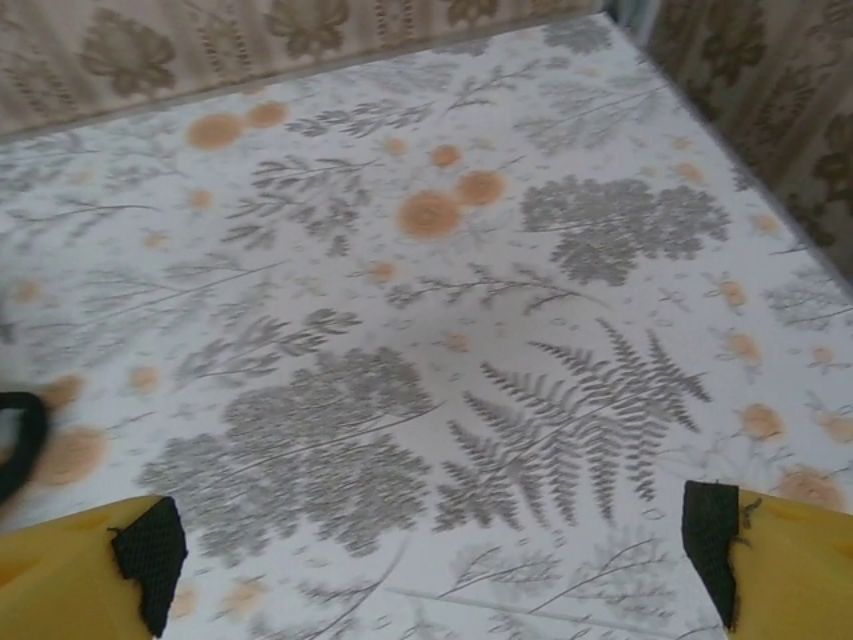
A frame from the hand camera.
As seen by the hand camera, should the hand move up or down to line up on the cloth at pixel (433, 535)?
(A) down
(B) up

A

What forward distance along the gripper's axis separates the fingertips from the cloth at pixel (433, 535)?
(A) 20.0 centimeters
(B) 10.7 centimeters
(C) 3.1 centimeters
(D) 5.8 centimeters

B

